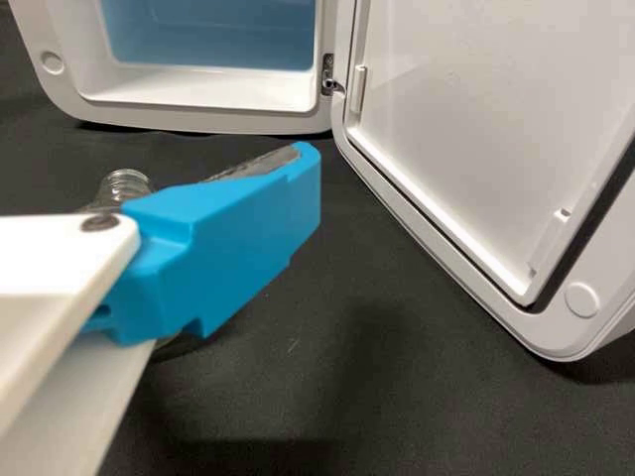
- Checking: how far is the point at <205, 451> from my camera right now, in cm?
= 20.1
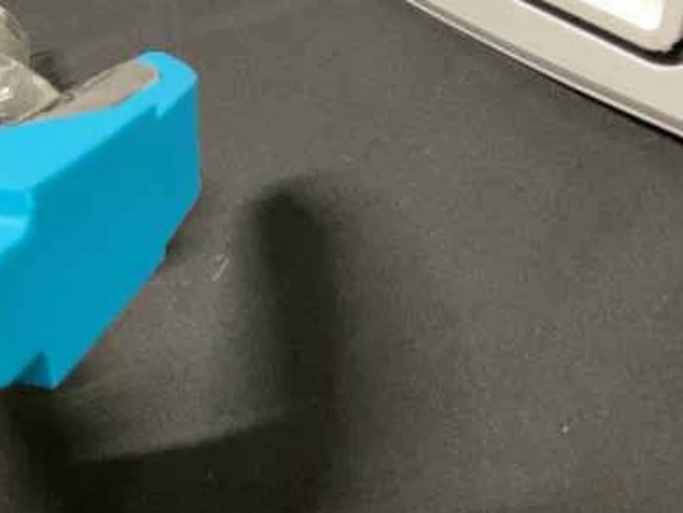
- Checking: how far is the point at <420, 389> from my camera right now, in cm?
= 18.3
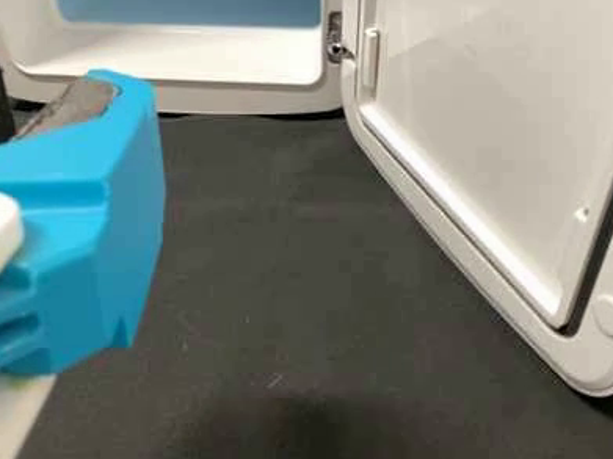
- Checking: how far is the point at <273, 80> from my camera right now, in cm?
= 47.9
